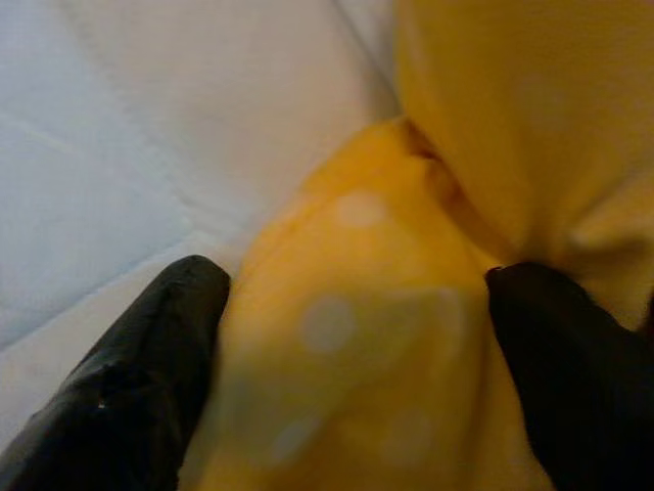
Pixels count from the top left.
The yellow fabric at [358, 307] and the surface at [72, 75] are 8.8 centimeters apart.
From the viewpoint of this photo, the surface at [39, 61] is 10.1 centimeters away.
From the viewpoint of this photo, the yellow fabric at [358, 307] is 7.7 centimeters away.
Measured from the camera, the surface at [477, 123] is 8.0 centimeters away.
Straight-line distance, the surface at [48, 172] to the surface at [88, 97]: 2.1 centimeters.
